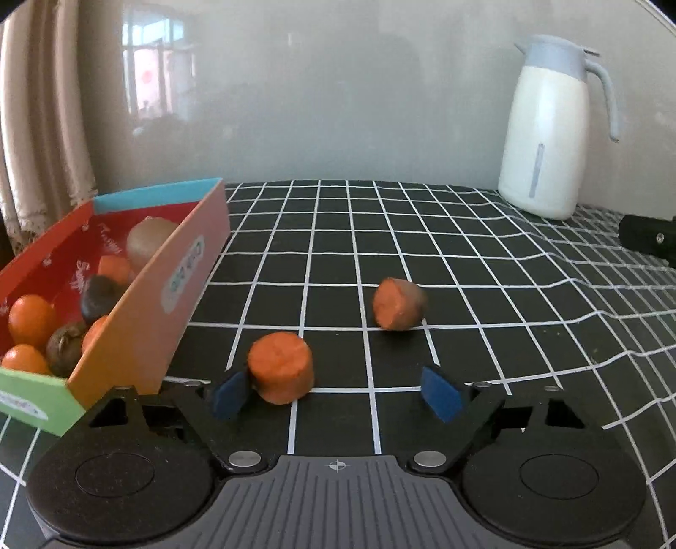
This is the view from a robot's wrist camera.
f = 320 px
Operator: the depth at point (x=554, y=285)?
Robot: The distance between the camera and point (x=554, y=285) comes out to 9.1 inches.
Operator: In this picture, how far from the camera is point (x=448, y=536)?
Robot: In camera coordinates, point (x=448, y=536) has a depth of 1.5 inches.
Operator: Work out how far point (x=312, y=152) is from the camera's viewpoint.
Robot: In this image, the depth of point (x=312, y=152) is roughly 17.5 inches.
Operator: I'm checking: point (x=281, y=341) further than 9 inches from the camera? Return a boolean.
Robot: false
